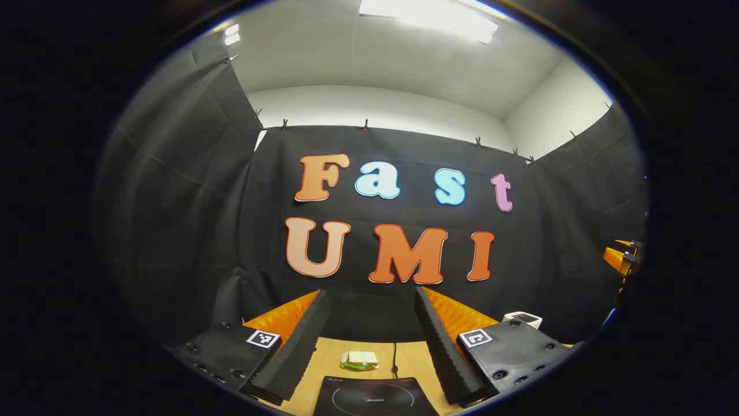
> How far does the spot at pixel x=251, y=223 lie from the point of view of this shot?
approximately 77.4 centimeters
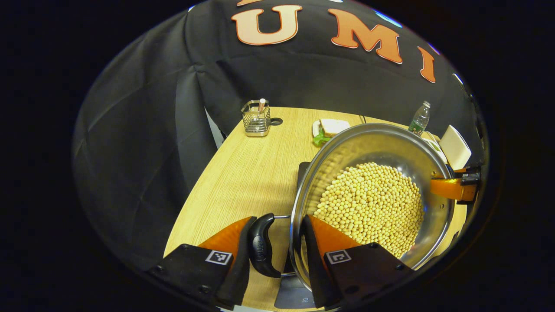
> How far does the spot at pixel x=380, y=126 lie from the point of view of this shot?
approximately 17.1 centimeters
